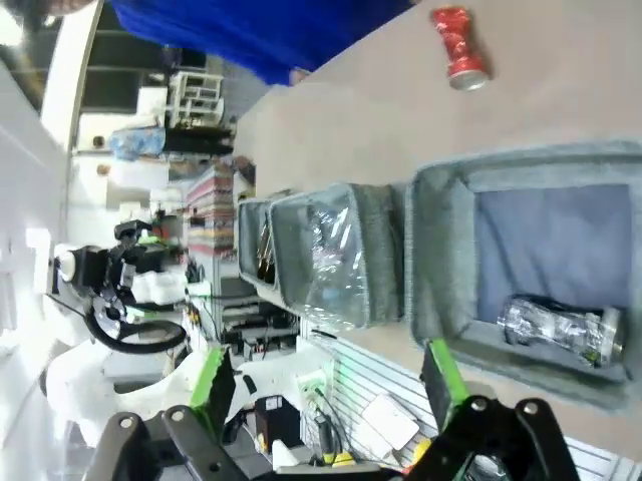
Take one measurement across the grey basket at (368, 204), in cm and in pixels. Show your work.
Real size ≈ 21.5 cm
Edges: (330, 187), (347, 327)
Size in the image = √((347 − 330)² + (327 − 187)²) = 141 px
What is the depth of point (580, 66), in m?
0.282
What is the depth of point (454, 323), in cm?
43.8
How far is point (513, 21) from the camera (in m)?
0.344
